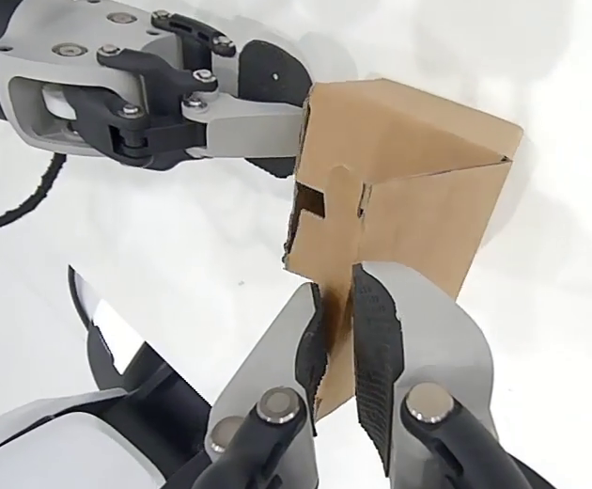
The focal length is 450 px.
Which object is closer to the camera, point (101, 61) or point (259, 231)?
point (101, 61)

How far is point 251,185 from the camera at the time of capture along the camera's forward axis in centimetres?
31.4

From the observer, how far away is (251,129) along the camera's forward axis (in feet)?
0.65

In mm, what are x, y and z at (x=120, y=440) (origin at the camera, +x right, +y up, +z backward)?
(-184, -205, -484)

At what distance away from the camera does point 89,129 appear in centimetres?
19.3

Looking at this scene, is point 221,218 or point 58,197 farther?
point 58,197

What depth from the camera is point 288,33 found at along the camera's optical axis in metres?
0.27

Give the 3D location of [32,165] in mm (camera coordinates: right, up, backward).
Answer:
(-206, 59, -403)

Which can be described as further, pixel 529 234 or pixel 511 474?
pixel 529 234

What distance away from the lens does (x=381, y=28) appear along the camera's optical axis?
0.789 ft

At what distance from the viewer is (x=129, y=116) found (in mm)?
183

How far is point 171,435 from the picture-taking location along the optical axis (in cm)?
81.3

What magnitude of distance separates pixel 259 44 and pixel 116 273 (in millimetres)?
270

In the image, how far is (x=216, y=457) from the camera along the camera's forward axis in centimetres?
8.2

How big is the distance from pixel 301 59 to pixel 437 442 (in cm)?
24.1

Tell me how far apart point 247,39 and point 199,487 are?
26.0 centimetres

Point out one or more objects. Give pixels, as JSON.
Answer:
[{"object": "carton", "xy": [407, 191]}]
